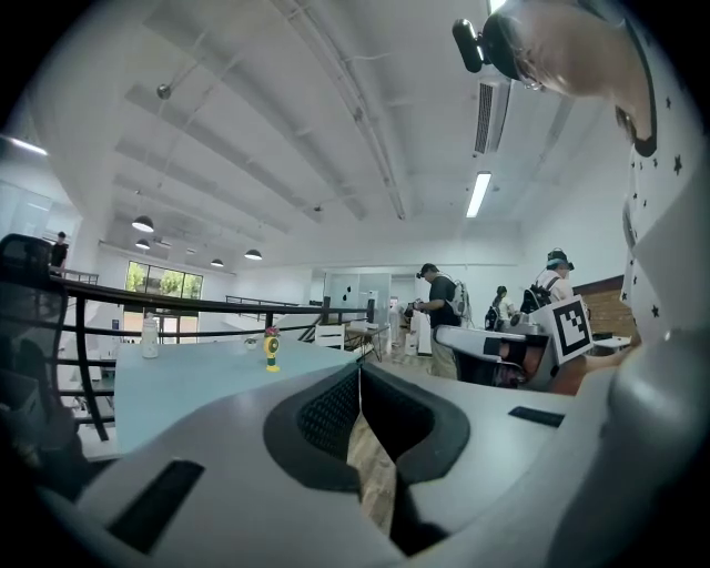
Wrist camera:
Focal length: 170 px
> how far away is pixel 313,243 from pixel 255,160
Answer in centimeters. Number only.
309.0
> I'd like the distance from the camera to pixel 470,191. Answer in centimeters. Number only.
273.2
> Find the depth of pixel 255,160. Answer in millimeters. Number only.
2667
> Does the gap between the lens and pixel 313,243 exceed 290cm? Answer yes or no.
yes
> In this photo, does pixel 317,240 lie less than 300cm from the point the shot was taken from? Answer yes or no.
no
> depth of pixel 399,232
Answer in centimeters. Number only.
439.5
